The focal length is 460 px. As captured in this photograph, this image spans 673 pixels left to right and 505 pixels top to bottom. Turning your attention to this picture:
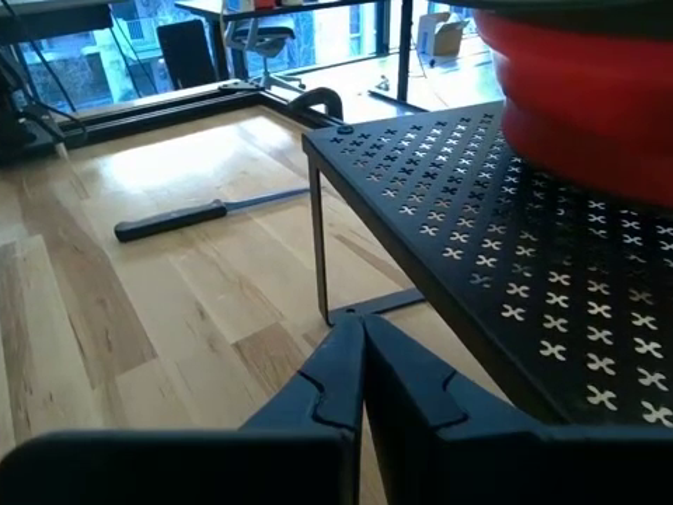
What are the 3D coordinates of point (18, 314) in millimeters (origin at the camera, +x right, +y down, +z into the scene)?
(-244, 48, 339)

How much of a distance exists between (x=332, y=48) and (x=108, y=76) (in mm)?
1750

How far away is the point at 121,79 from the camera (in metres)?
3.214

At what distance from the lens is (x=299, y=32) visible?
3571 millimetres

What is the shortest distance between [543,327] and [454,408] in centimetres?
7.8

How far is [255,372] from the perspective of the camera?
0.949 feet

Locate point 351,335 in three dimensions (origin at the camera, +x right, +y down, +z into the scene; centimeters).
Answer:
(0.3, 1.7, 9.1)

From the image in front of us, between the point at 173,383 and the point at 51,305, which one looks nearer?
the point at 173,383

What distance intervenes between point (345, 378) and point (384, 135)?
19.5cm

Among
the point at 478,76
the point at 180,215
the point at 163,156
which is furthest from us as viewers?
the point at 478,76

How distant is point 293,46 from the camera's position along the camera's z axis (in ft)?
11.818

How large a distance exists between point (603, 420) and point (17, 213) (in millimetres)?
550

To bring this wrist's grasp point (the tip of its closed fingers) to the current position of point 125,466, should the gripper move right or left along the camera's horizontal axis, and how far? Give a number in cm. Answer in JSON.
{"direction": "left", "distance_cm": 2.4}

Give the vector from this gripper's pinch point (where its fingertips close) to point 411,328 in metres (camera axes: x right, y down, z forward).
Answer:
(0.045, 0.035, 0.210)

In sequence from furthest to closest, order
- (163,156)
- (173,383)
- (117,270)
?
(163,156)
(117,270)
(173,383)

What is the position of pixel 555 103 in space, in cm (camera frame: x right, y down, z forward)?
(8.1, -5.5, 16.8)

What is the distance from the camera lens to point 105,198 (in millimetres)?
494

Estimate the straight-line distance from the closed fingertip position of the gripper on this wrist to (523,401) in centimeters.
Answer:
4.7

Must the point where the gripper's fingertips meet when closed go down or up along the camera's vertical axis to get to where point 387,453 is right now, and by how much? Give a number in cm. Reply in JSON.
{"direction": "down", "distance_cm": 1.7}

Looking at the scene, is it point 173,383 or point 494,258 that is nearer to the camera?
point 494,258

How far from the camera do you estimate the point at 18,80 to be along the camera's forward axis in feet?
1.842

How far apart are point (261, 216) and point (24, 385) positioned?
0.244 m

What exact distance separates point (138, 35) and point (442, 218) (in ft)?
12.058

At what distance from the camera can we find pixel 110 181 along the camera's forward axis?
532 millimetres

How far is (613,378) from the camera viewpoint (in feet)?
0.375

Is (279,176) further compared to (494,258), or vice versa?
(279,176)

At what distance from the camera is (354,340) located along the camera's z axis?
8.8 centimetres
